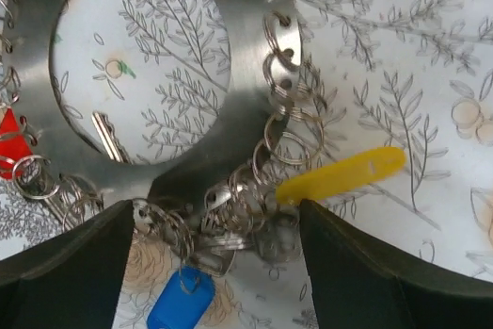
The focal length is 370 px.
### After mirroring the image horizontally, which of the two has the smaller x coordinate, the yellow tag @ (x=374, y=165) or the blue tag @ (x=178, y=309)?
the yellow tag

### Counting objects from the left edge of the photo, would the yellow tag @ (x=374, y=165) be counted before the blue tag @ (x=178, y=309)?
no

